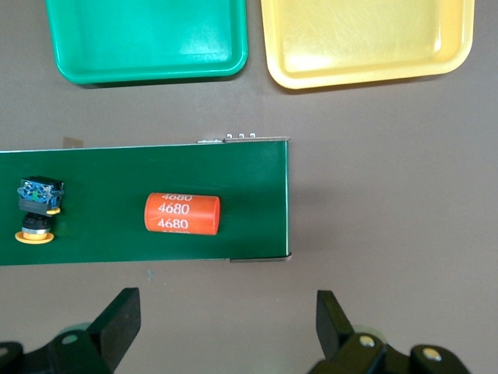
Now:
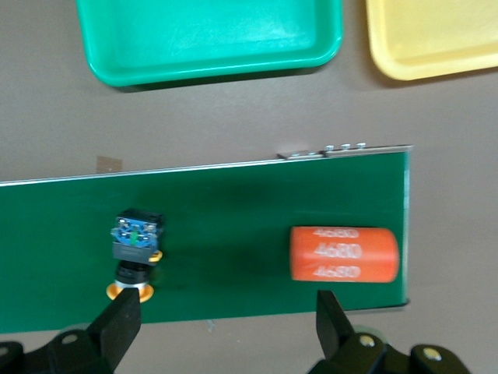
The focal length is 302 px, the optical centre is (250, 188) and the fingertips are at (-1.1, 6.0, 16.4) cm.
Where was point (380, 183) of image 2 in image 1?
[263, 163]
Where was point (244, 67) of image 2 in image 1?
[174, 74]
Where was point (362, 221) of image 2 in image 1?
[247, 193]
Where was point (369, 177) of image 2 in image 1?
[256, 158]
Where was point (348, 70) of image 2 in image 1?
[257, 79]
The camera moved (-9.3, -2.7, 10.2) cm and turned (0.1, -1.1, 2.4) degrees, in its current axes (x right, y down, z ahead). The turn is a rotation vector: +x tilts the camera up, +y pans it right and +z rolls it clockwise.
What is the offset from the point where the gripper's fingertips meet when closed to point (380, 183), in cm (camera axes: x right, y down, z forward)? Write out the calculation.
Match in image 1: (263, 163)
Lens distortion: small
Without the rotation = (263, 163) rotated by (-0.1, 1.1, -2.4) degrees = (268, 163)
Disparity in x = 268 - 380 = -112 px
Pixels from centre = 268 - 250 = 18 px
Depth = (focal length * move right - pixels from centre * move ahead) / disparity = (302 * (-9.3) - 18 * 10.2) / (-112) = (-2808.6 - 183.6) / (-112) = -2992.2 / (-112) = 26.7 cm
Right of the camera = (x - centre x) * depth / focal length = (380 - 250) * 26.7 / 302 = 11.5 cm
Down from the camera = (y - centre y) * depth / focal length = (183 - 188) * 26.7 / 302 = -0.4 cm
Offset = (right, down, depth) - fingertips = (11.5, -0.4, 26.7) - (-1.1, 6.0, 16.4) = (12.6, -6.4, 10.3) cm
If I closed now, would that point be between the fingertips? no
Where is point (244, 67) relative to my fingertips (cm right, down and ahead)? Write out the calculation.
Match in image 1: (174, 74)
Lens distortion: small
Without the rotation = (174, 74) rotated by (-0.1, 1.1, -2.4) degrees = (176, 78)
Disparity in x = 176 - 244 = -68 px
Pixels from centre = 176 - 250 = -74 px
Depth = (focal length * move right - pixels from centre * move ahead) / disparity = (302 * (-9.3) - (-74) * 10.2) / (-68) = (-2808.6 - (-754.8)) / (-68) = -2053.8 / (-68) = 30.2 cm
Right of the camera = (x - centre x) * depth / focal length = (244 - 250) * 30.2 / 302 = -0.6 cm
Down from the camera = (y - centre y) * depth / focal length = (67 - 188) * 30.2 / 302 = -12.1 cm
Offset = (right, down, depth) - fingertips = (-0.6, -12.1, 30.2) - (-1.1, 6.0, 16.4) = (0.5, -18.1, 13.8) cm
If I closed now, would that point be between the fingertips? no
